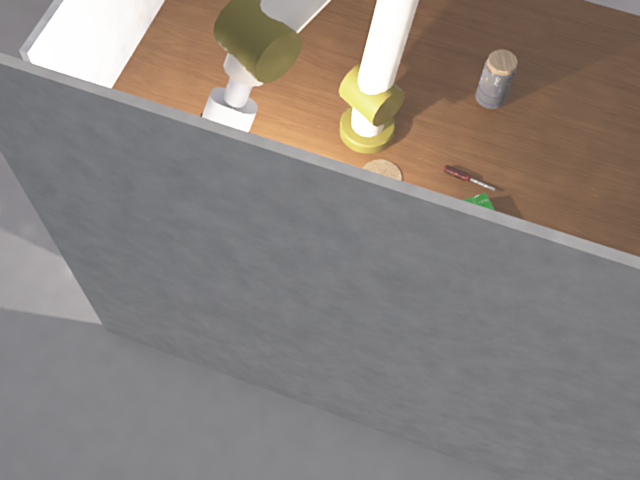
The 3D distance between pixel [523, 8] and the jar at [496, 79] comes to 0.38 meters.
Along the camera's viewing axis, the screwdriver at [463, 176] is 1.89 meters out.
Pixel [373, 1] and pixel [224, 120] differ in depth, and the closer of them is pixel [224, 120].
